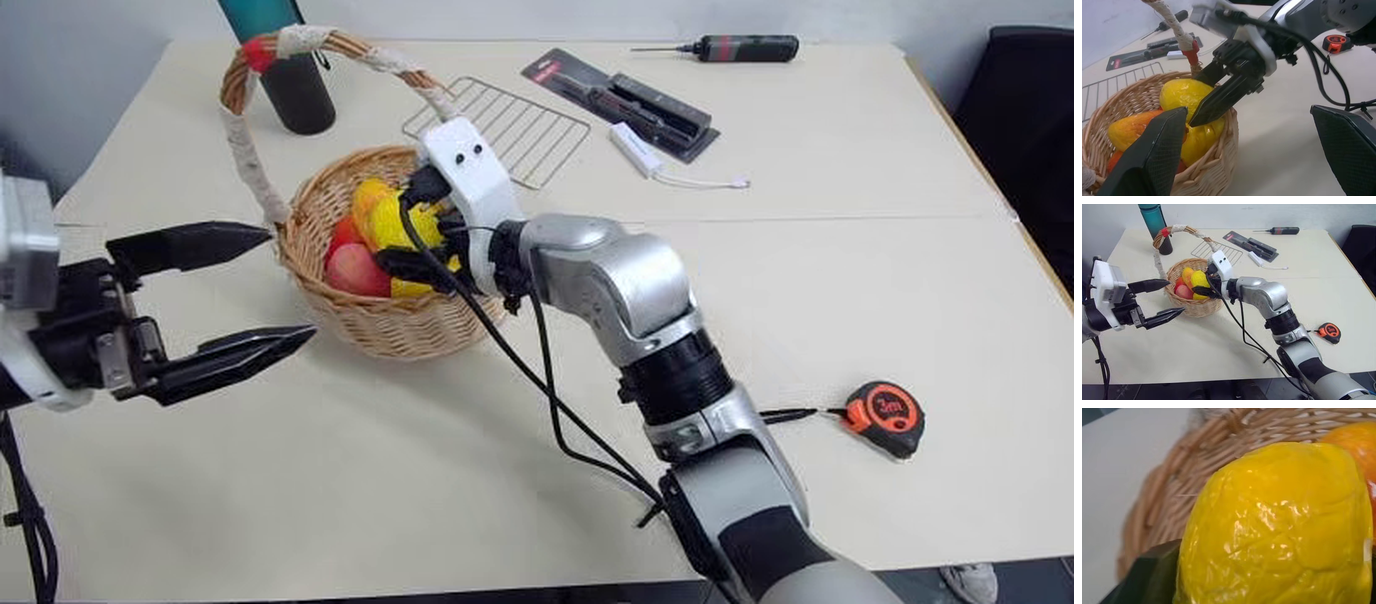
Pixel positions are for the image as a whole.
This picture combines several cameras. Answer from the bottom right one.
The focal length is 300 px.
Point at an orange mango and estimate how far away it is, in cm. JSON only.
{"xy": [1367, 456], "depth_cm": 16.0}
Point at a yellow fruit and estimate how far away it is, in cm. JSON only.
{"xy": [1276, 570], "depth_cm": 6.7}
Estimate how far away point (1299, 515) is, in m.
0.069
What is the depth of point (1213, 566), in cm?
7.1
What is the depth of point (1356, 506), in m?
0.074
